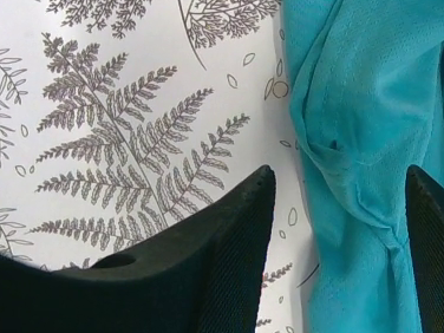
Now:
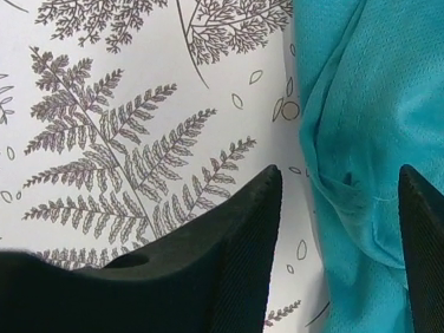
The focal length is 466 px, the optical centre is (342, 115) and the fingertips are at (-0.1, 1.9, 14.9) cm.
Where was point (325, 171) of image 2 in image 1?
[313, 139]
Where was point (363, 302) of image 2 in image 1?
[349, 260]
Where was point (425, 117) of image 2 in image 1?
[401, 91]
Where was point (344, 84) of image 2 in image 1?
[328, 63]
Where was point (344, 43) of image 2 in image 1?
[327, 27]
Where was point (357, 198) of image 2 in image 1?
[342, 161]
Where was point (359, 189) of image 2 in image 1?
[344, 153]
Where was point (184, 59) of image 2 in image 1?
[184, 43]
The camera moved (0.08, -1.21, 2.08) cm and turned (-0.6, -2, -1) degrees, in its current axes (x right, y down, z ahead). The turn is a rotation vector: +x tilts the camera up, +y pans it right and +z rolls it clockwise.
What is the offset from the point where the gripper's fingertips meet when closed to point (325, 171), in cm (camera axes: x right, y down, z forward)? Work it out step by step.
Match in image 1: (313, 139)
Lens distortion: small
Without the rotation = (313, 139) rotated by (0.6, 2, 1) degrees = (329, 134)
Disparity in y = 134 - 171 = -37 px
Pixels from centre = 134 - 115 = 19 px
Depth = (focal length × move down - pixels from centre × move ahead) / disparity = (466 × (-1.21) - 19 × 2.08) / (-37) = (-563.86 - 39.52) / (-37) = -603.38 / (-37) = 16.3 cm
Right of the camera = (x - centre x) × depth / focal length = (325 - 342) × 16.3 / 466 = -0.6 cm
Down from the camera = (y - centre y) × depth / focal length = (171 - 115) × 16.3 / 466 = 2.0 cm
From the fingertips = (right, down, depth) - fingertips = (-0.6, 2.0, 16.3) - (-0.1, 1.9, 14.9) = (-0.5, 0.1, 1.4) cm
Between the fingers? maybe
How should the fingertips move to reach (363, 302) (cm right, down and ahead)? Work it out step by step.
Match in image 1: (349, 260)
Lens distortion: small
Without the rotation = (349, 260) rotated by (0.6, 2, 1) degrees = (363, 255)
Disparity in y = 255 - 302 = -47 px
Pixels from centre = 255 - 115 = 140 px
Depth = (focal length × move down - pixels from centre × move ahead) / disparity = (466 × (-1.21) - 140 × 2.08) / (-47) = (-563.86 - 291.2) / (-47) = -855.06 / (-47) = 18.2 cm
Right of the camera = (x - centre x) × depth / focal length = (363 - 342) × 18.2 / 466 = 0.8 cm
Down from the camera = (y - centre y) × depth / focal length = (302 - 115) × 18.2 / 466 = 7.3 cm
From the fingertips = (right, down, depth) - fingertips = (0.8, 7.3, 18.2) - (-0.1, 1.9, 14.9) = (0.9, 5.4, 3.3) cm
Between the fingers? no
